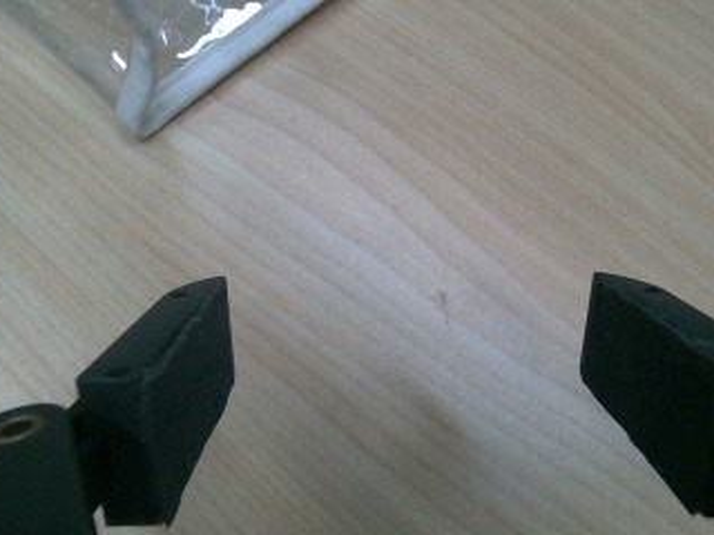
what's the gap in depth from the spot at pixel [253, 429] to the spot at pixel [384, 230]
Reply in plain English.
Just about 28 mm.
Now find how far the spot at pixel [384, 230] is from the spot at pixel [65, 25]. Reply in plain English.
Roughly 127 mm in a straight line.
How far from the camera would you say the spot at pixel [59, 70] is? Reply in plain English.
It's roughly 155 mm from the lens.
Identify whichever of the spot at pixel [186, 331] and the spot at pixel [228, 36] lies farther from the camera. Reply in plain English.
Probably the spot at pixel [228, 36].
What is the distance between the camera and the spot at pixel [65, 25]? Reply in plain English.
Somewhere near 162 mm.
camera to the spot at pixel [471, 255] distance pls
Reply in plain English.
That's 151 mm.
What is the distance between the spot at pixel [253, 429] and the spot at pixel [471, 255], measured point to point? Reply in plain English.
Roughly 81 mm in a straight line.
